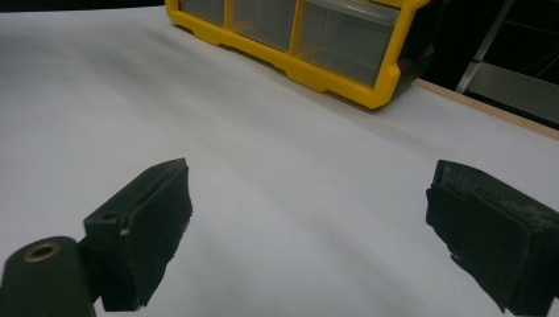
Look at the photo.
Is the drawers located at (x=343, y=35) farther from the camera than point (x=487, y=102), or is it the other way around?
Point (x=487, y=102) is the more distant one.
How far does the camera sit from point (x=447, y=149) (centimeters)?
Its depth is about 28.1 centimeters.
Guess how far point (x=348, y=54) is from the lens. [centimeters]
31.5 centimeters.
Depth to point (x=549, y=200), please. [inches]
9.4 inches, roughly.
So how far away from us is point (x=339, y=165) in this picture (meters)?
Approximately 0.242 meters.
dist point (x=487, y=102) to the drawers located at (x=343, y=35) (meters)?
They're about 1.460 meters apart.
